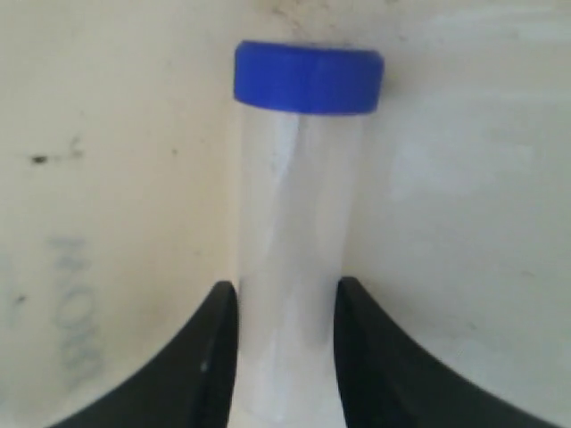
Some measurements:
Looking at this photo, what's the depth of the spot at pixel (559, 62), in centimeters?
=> Somewhere near 8.9 centimeters.
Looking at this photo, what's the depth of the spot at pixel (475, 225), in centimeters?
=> Somewhere near 10.3 centimeters.
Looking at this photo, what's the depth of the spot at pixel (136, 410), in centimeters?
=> Somewhere near 6.2 centimeters.
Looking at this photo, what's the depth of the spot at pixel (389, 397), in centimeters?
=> Somewhere near 6.7 centimeters.
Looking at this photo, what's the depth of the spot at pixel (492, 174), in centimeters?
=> Somewhere near 9.9 centimeters.
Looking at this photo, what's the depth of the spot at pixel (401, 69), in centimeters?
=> Somewhere near 10.2 centimeters.
